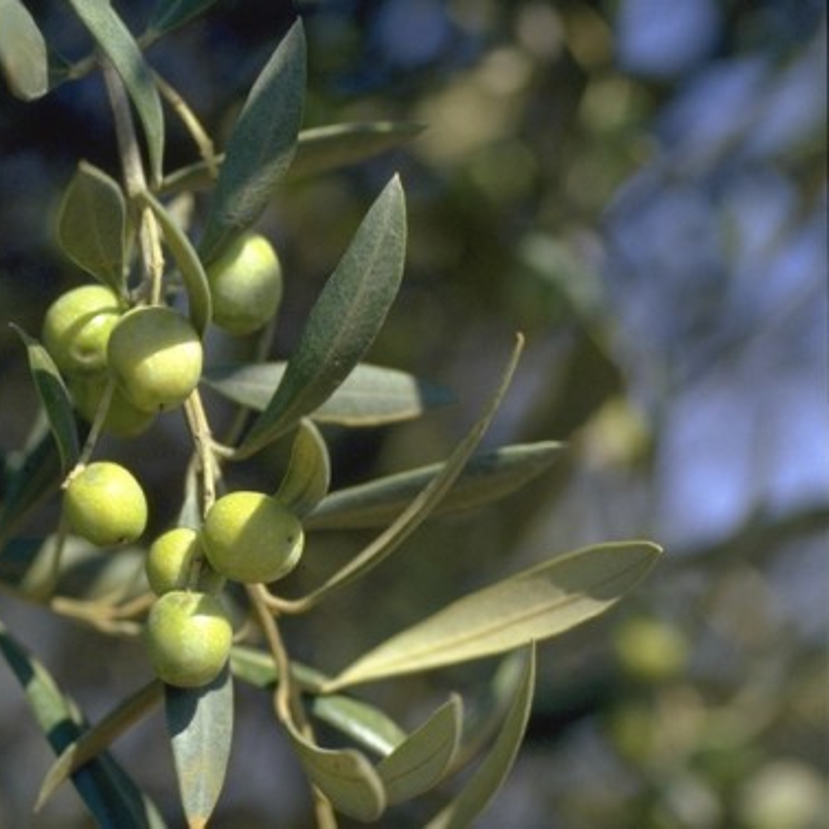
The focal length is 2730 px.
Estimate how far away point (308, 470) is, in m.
0.469
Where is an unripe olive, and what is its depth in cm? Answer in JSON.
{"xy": [251, 538], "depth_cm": 45.5}
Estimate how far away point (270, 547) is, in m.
0.457
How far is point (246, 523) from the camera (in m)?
0.455
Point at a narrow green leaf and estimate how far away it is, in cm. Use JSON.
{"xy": [509, 612], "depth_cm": 50.9}
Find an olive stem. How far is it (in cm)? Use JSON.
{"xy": [202, 448], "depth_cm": 47.7}
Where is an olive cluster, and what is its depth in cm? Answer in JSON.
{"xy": [139, 395], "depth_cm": 46.0}
